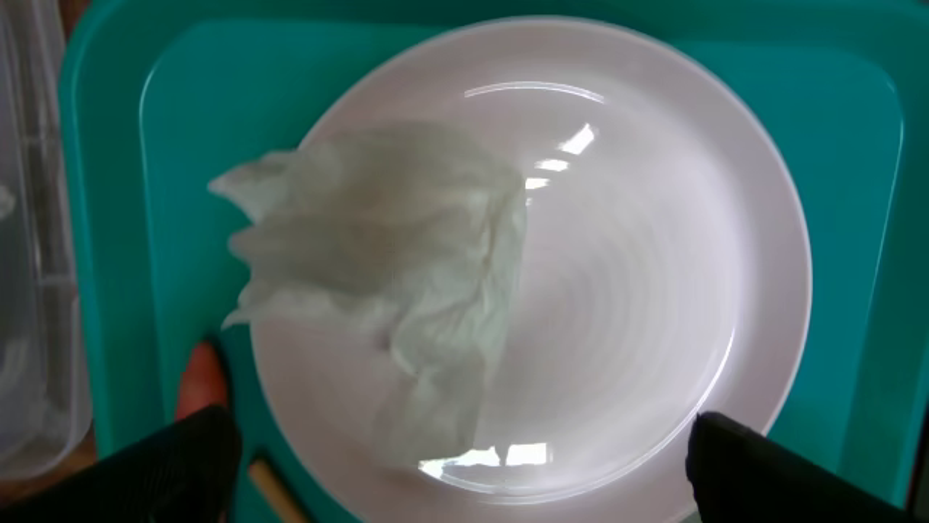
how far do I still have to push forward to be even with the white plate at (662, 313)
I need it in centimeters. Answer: It's 7.1 cm.
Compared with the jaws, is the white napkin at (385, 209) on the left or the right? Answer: It's left for the white napkin at (385, 209).
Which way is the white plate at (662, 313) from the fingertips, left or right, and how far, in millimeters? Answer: About 70 mm to the right, I think.
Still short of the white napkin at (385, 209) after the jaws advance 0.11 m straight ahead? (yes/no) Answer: no
